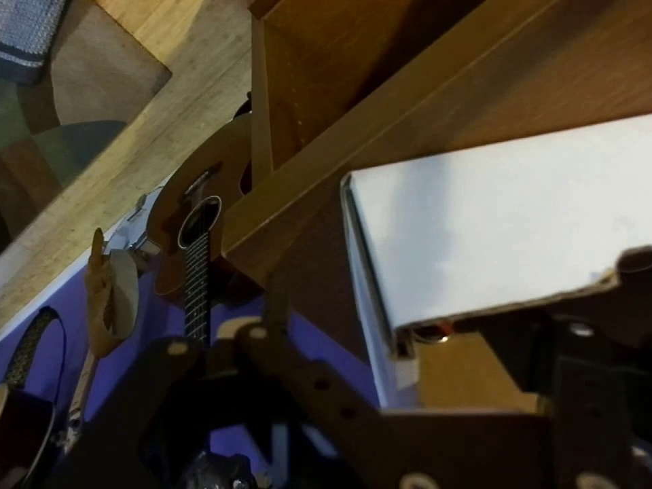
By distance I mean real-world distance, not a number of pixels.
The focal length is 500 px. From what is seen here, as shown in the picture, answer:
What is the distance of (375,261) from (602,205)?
0.248 ft

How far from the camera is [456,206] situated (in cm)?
17.5

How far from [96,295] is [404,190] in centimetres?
107.7

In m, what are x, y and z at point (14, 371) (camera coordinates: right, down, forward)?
(-0.785, 0.321, 1.208)

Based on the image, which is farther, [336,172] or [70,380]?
[70,380]

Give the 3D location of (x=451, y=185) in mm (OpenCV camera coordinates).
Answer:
(45, -21, 181)

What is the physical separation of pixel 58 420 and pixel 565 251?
4.219ft

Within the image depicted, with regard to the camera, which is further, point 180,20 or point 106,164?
point 106,164

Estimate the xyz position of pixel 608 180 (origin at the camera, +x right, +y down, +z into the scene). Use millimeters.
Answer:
(95, -22, 174)

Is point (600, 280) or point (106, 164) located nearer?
point (600, 280)

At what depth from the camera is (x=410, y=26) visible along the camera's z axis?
0.537 metres

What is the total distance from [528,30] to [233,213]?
0.442ft

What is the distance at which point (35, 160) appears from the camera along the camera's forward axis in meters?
1.662

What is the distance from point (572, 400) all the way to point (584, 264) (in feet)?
0.237

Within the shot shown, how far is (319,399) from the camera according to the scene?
91 millimetres

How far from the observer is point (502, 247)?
161mm

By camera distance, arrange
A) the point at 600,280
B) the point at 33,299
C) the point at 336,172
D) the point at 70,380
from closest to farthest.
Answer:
the point at 600,280
the point at 336,172
the point at 70,380
the point at 33,299

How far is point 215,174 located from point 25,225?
1.224 metres

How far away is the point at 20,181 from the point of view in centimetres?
170.2

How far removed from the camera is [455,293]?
0.152m

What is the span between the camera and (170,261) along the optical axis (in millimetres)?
913

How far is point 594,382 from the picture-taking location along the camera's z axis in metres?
0.100

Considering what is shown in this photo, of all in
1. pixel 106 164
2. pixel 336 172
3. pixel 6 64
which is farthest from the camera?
pixel 106 164
